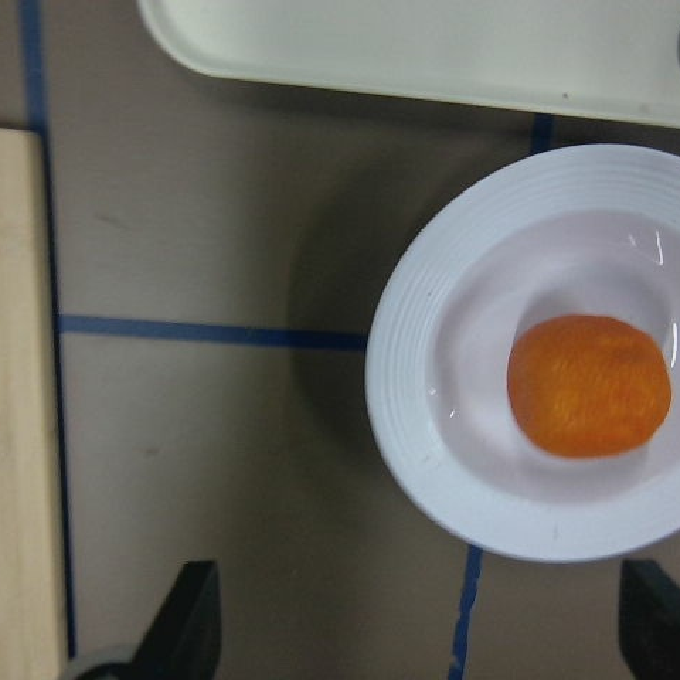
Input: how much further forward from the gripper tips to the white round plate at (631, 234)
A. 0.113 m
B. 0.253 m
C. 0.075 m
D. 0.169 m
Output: D.
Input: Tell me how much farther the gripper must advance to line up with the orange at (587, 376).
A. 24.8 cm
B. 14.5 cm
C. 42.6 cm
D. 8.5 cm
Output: B.
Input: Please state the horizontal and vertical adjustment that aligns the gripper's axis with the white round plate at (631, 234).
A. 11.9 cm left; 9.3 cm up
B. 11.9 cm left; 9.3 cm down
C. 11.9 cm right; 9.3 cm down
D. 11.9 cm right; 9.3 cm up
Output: D.
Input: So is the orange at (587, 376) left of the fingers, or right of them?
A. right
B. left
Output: A.
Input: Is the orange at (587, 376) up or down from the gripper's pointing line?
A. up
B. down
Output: A.
